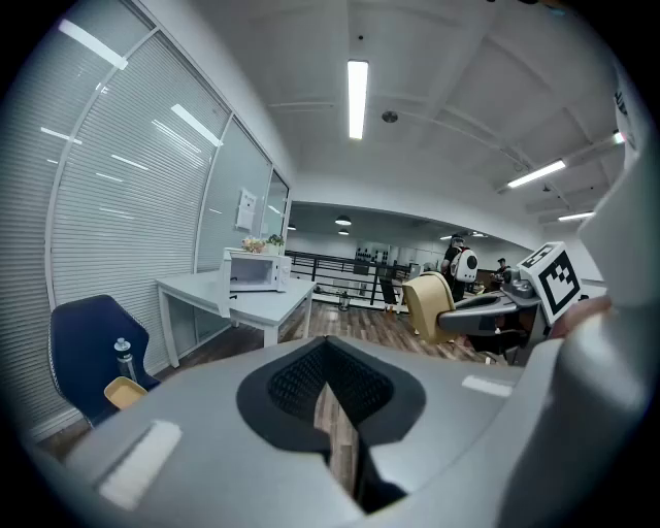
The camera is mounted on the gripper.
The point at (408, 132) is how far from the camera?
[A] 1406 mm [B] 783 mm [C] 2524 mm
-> C
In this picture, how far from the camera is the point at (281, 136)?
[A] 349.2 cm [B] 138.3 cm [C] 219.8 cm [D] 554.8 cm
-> C
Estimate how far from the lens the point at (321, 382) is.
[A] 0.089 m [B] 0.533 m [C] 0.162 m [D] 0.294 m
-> A
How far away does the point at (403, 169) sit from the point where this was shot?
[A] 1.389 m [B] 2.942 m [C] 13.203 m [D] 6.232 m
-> B
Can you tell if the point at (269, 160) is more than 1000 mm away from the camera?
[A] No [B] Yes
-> B
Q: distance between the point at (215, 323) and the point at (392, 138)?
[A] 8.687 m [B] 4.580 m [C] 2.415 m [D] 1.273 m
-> B
